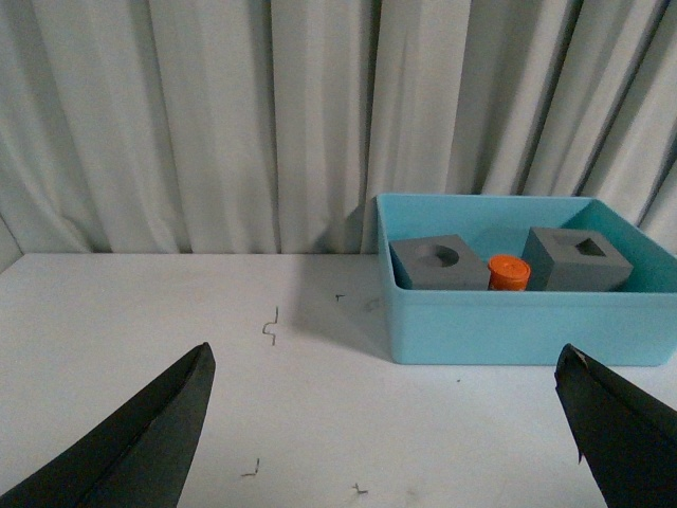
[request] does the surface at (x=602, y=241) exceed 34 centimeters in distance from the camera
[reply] yes
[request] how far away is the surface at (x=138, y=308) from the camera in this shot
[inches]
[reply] 20.9 inches
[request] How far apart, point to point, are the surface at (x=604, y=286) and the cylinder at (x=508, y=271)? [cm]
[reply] 13.0 centimeters
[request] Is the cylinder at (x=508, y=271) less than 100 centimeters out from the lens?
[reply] yes
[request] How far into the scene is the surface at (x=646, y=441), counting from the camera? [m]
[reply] 0.074 meters
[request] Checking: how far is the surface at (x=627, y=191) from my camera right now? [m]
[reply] 0.589 meters
